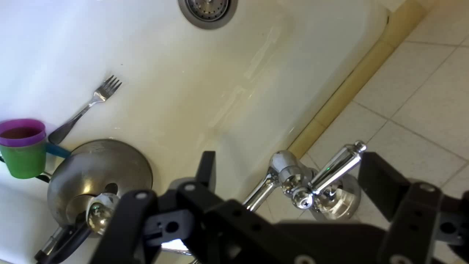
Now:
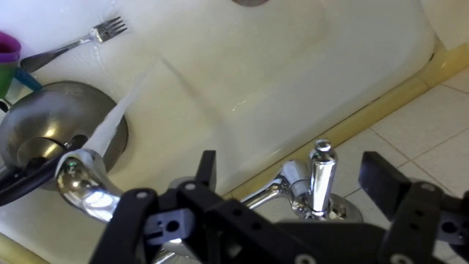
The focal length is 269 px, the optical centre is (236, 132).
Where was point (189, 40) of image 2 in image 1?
[176, 74]
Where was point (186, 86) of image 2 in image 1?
[186, 113]
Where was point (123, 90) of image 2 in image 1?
[134, 134]
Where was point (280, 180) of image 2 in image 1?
[270, 175]
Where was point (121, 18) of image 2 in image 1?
[114, 76]
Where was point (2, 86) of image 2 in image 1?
[39, 163]
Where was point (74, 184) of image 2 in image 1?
[101, 222]
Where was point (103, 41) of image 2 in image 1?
[106, 100]
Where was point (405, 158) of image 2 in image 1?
[384, 119]
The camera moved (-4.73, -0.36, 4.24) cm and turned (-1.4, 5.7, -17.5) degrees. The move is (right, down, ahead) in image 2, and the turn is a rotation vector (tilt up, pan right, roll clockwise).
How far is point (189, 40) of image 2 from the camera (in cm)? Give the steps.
Match in image 1: (176, 74)
Lens distortion: small
Corrected for the turn = (176, 74) rotated by (1.4, -5.7, 17.5) degrees = (169, 46)
Parallax in x = 169 - 189 = -20 px
Pixels from centre = 169 - 236 = -67 px
Depth = (focal length · move right - pixels from centre · move ahead) / parallax = (269 · (-4.73) - (-67) · 4.24) / (-20) = (-1272.37 - (-284.08)) / (-20) = -988.29 / (-20) = 49.4 cm
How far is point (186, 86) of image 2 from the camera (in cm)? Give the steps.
Match in image 1: (186, 113)
Lens distortion: small
Corrected for the turn = (186, 113) rotated by (1.4, -5.7, 17.5) degrees = (167, 87)
Parallax in x = 167 - 186 = -19 px
Pixels from centre = 167 - 236 = -69 px
Depth = (focal length · move right - pixels from centre · move ahead) / parallax = (269 · (-4.73) - (-69) · 4.24) / (-19) = (-1272.37 - (-292.56)) / (-19) = -979.81 / (-19) = 51.6 cm
